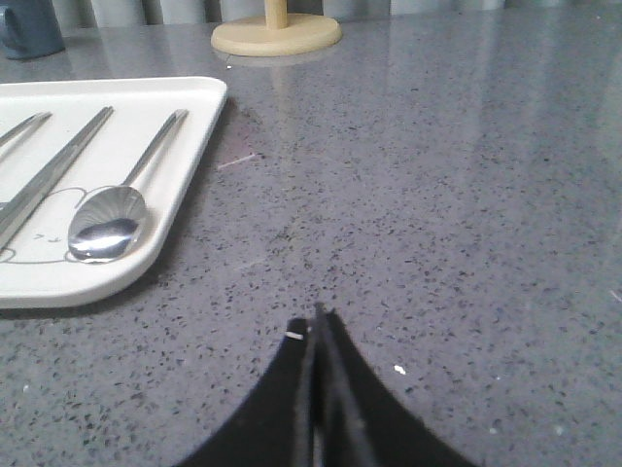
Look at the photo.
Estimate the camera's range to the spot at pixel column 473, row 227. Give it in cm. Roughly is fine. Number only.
24
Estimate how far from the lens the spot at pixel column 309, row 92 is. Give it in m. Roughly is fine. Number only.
0.41
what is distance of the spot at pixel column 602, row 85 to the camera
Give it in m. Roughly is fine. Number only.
0.38
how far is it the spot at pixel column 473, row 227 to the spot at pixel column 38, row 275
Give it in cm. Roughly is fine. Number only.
21
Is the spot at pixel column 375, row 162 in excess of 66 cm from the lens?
No
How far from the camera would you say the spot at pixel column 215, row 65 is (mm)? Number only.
483
